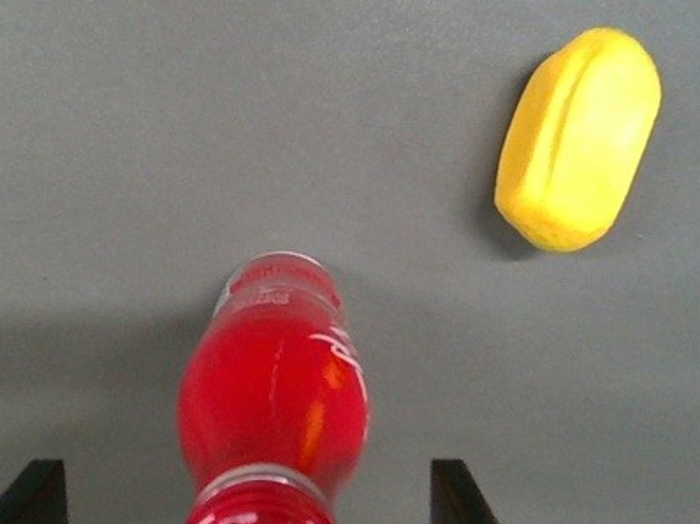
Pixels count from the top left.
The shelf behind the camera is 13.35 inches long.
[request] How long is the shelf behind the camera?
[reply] 13.35 inches
[request] Less than 250 millimeters between the lens and the bottle at pixel x=273, y=422? Return JSON.
[reply] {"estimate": true}
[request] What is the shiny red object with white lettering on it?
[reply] A bottle
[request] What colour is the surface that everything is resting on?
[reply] Grey
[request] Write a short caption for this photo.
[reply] A red bottle and a yellow oblong object lie on a plain surface in front of a gripper.
